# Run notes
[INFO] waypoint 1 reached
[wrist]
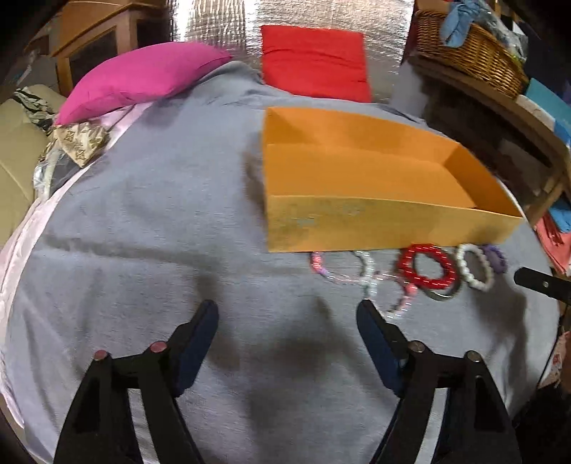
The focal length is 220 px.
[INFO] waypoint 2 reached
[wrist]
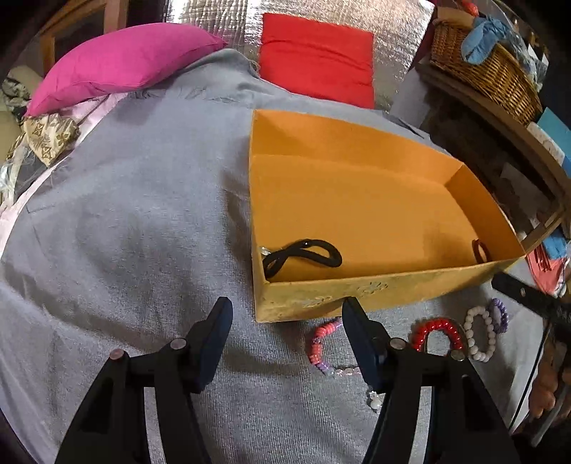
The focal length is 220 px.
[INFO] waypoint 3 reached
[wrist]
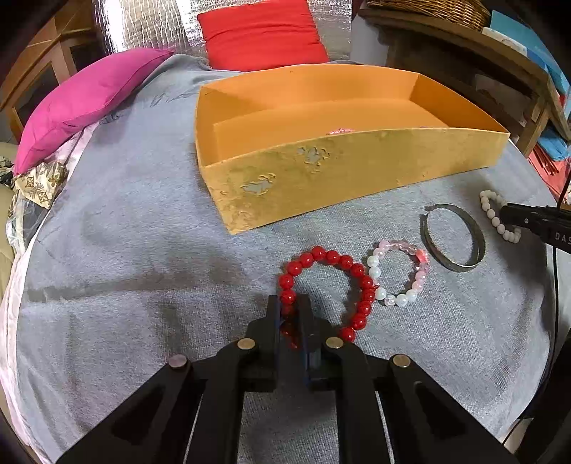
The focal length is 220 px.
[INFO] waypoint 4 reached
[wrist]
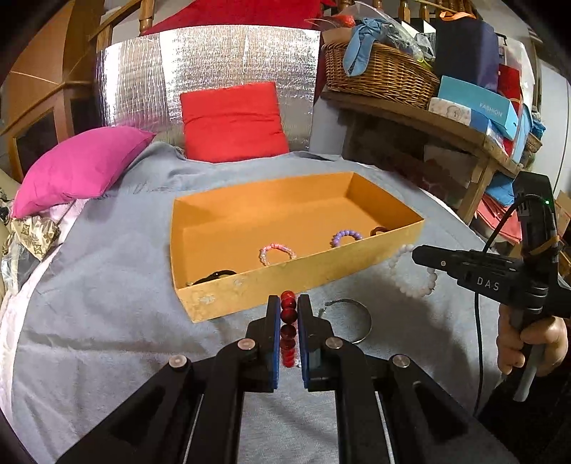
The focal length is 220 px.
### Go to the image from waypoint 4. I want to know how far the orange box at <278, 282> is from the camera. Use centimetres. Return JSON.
{"estimate_cm": 23.6}

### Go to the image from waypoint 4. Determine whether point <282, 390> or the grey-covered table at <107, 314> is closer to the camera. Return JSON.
{"estimate": "point <282, 390>"}

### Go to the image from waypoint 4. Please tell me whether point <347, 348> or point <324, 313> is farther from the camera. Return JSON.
{"estimate": "point <324, 313>"}

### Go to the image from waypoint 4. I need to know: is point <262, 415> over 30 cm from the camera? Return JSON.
{"estimate": false}

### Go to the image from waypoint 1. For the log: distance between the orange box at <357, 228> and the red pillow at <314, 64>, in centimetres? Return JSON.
{"estimate_cm": 73.4}

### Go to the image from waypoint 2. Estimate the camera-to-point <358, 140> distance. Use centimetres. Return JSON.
{"estimate_cm": 24.1}

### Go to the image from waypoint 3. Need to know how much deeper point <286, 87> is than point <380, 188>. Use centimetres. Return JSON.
{"estimate_cm": 7.9}

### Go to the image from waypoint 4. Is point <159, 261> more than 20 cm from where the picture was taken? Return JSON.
{"estimate": true}

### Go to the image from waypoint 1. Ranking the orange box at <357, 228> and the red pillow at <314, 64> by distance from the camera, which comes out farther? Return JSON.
{"estimate": "red pillow"}

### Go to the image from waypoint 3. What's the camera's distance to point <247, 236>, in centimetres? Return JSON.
{"estimate_cm": 15.4}

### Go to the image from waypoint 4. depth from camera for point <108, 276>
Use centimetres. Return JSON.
{"estimate_cm": 25.9}

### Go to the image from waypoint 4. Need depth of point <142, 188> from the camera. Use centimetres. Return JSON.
{"estimate_cm": 44.0}

